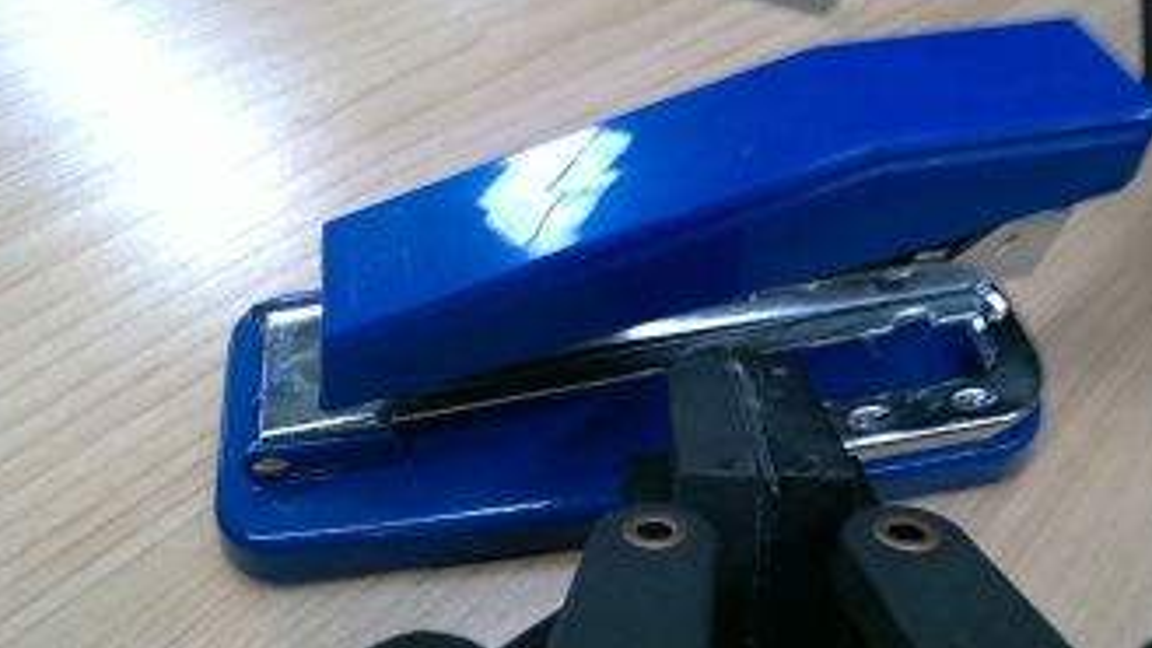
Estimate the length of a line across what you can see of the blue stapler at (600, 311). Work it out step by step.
Physical size ~ 12.9 cm
Endpoints: (227, 369), (1044, 243)
Size in pixels = sqrt((1044 - 227)**2 + (369 - 243)**2) = 827 px
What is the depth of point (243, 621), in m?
0.11
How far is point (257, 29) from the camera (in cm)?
19.3
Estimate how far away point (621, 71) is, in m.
0.19
